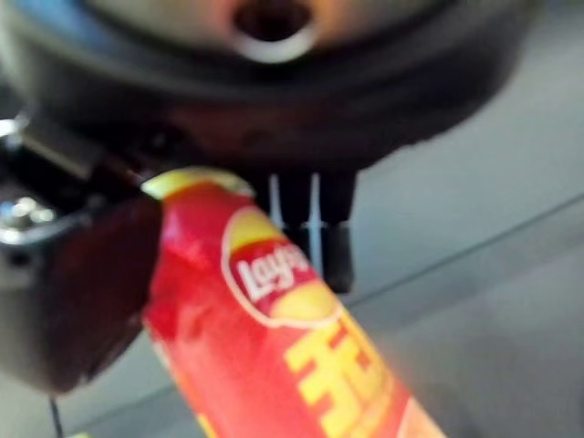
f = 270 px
What's the distance from my viewpoint to pixel (255, 365) in cm? Number only.

7.0

Let me know the depth of pixel (534, 255). In cm, please. Number only.

24.8

What distance separates pixel (265, 326) from the camera in cm? Number only.

7.3

Compute the depth of pixel (434, 411) in camera coordinates. In cm, please. Number only.

24.3

what depth is pixel (192, 272) at
In cm, please. Number only.

7.4

